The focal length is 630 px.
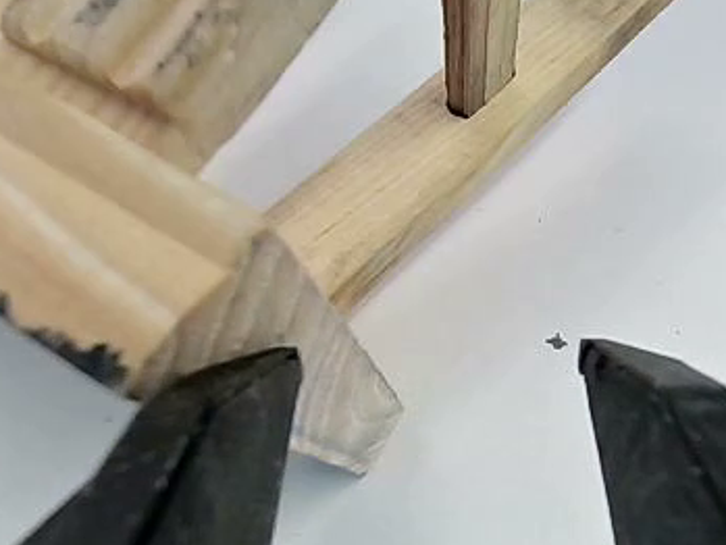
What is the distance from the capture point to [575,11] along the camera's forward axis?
205mm

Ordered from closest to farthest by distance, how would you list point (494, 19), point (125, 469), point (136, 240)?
point (125, 469) < point (136, 240) < point (494, 19)

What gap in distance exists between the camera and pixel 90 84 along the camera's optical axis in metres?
0.12

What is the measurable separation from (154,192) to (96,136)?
0.01 m

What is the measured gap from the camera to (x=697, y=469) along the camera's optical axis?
60 millimetres

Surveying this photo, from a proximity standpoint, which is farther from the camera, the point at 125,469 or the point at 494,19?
the point at 494,19

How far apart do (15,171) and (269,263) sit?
1.54 inches

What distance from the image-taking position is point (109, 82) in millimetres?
116

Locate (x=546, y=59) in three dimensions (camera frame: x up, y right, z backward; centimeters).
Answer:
(6.8, 5.8, -19.7)

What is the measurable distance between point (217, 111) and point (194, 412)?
6.1 centimetres

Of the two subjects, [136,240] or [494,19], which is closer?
[136,240]

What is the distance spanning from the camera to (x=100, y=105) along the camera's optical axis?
0.388ft

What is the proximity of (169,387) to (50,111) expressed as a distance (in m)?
0.05

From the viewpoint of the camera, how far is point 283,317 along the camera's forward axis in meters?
0.11

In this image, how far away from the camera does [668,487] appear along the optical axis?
2.58 inches

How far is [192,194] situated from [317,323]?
3.4cm

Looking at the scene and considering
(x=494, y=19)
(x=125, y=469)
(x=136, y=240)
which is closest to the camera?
(x=125, y=469)

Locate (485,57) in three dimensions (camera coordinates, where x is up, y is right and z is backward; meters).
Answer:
(0.061, 0.035, -0.177)

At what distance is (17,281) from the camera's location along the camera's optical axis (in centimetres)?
9.7

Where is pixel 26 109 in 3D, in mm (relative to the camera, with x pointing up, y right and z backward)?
(26, -52, -109)

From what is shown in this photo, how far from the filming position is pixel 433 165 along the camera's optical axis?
187 millimetres
